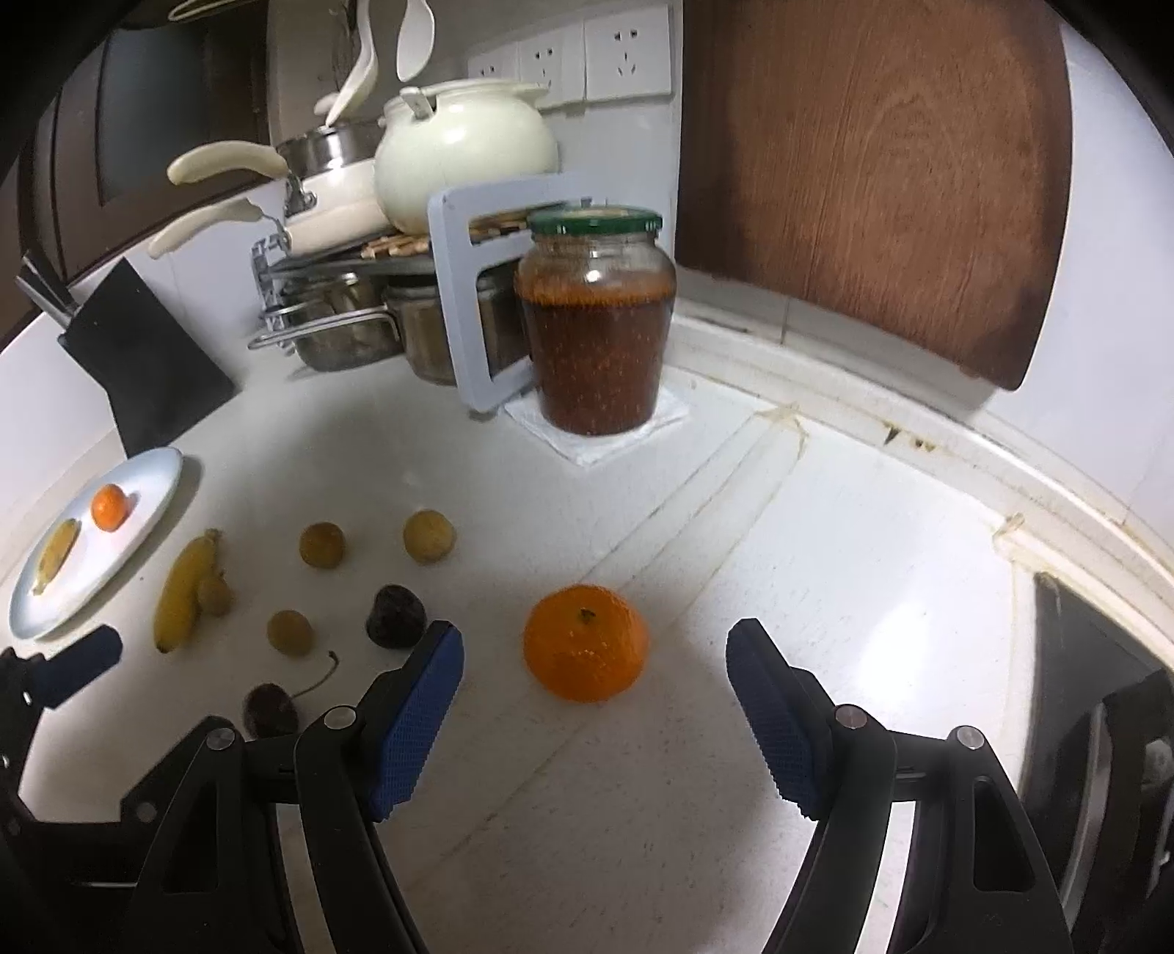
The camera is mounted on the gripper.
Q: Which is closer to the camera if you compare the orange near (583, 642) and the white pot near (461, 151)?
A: Looks like the orange.
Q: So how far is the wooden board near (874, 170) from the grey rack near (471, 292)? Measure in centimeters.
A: They're about 27.0 cm apart.
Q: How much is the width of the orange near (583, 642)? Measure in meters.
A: Approximately 0.048 m.
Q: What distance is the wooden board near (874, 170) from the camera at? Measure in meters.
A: Roughly 0.177 m from the viewpoint.
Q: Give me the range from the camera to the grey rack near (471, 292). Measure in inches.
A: I'd estimate 10.2 in.
